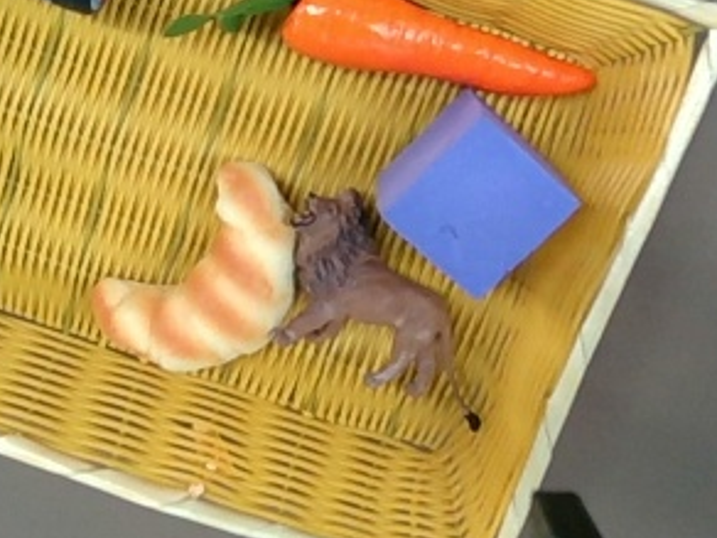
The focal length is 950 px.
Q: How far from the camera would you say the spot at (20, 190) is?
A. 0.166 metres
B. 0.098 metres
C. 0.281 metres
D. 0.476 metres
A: D
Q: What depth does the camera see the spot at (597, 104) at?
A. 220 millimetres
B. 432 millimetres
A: B
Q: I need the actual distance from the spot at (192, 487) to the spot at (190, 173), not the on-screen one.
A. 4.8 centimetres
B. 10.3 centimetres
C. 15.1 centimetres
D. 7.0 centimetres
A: C
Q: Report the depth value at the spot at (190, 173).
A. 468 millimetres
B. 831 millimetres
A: A
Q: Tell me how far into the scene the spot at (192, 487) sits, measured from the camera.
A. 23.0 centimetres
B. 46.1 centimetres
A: B
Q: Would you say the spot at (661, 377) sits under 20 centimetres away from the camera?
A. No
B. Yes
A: A
